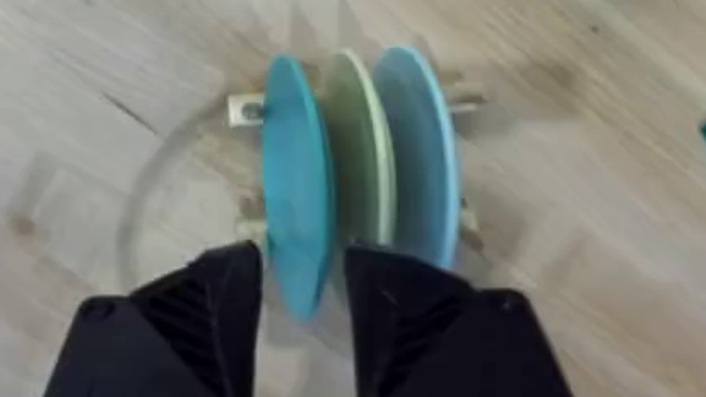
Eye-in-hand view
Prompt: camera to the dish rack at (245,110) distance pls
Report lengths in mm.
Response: 312 mm

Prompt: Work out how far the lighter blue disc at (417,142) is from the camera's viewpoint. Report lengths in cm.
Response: 24.5 cm

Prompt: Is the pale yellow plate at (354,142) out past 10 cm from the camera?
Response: Yes

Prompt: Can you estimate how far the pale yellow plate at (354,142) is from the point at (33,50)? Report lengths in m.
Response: 0.182 m

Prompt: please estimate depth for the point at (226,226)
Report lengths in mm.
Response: 335 mm

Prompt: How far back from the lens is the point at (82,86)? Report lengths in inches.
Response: 12.4 in

